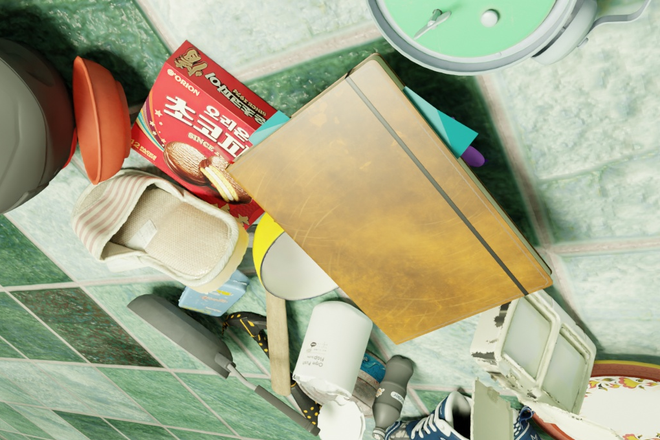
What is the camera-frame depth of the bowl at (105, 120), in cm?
57.9
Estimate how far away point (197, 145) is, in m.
0.558
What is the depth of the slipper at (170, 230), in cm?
61.7
